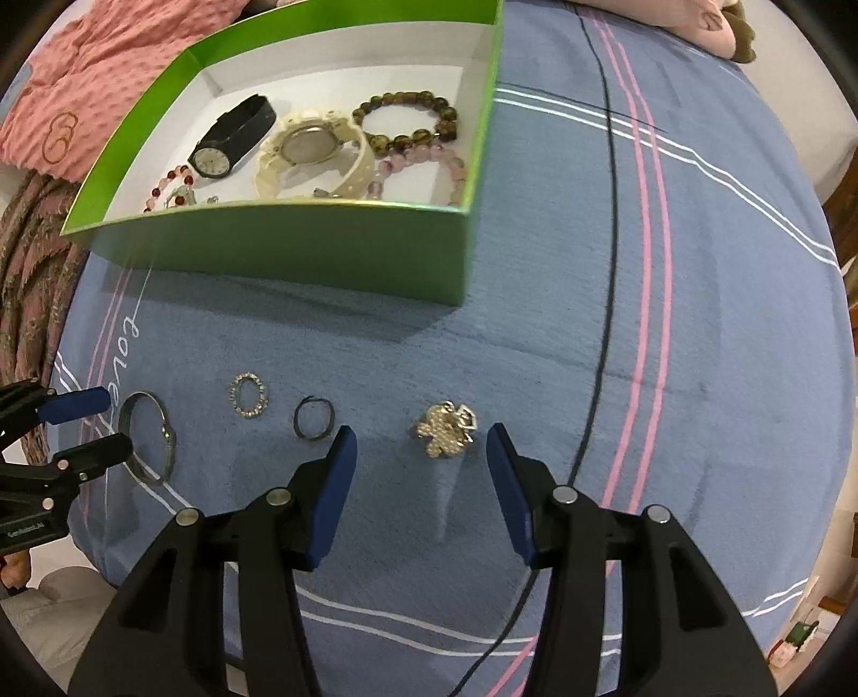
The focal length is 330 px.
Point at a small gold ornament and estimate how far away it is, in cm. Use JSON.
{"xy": [448, 427], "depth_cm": 12.5}
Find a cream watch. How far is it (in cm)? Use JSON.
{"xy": [308, 136], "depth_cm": 14.0}
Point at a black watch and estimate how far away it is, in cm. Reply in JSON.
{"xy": [242, 126], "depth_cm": 15.5}
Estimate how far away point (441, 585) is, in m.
0.124
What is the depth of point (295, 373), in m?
0.149
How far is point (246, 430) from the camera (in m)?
0.146
